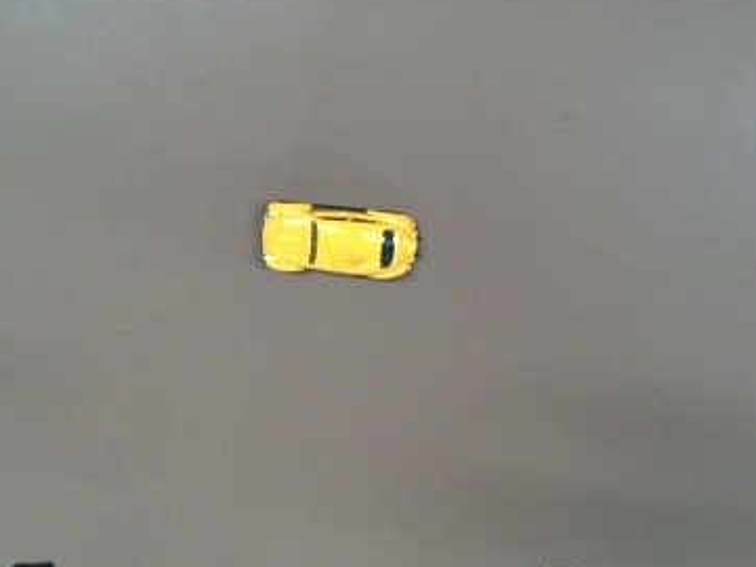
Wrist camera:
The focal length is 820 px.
From this photo, how wide is the car at (305,236)? [m] A rough figure will do. Answer in JSON.
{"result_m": 0.04}
Whats the length of the car at (305,236)
[m] A rough figure will do. Answer in JSON.
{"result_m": 0.10}
